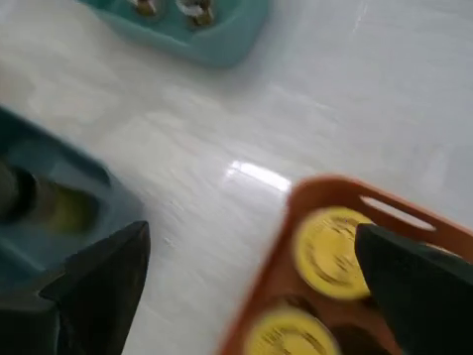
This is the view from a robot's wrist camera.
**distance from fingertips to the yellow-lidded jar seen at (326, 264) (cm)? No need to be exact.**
Looks like 9 cm.

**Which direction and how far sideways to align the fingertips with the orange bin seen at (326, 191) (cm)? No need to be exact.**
Probably 6 cm to the right.

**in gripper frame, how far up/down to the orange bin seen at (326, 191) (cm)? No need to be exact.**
The TCP, moving up or down in the gripper frame to center on the orange bin seen at (326, 191), needs to go 3 cm down.

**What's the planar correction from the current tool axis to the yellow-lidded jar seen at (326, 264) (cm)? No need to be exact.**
It's 5 cm to the right and 5 cm down in the gripper's frame.

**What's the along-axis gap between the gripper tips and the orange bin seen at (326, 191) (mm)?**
115 mm or so.

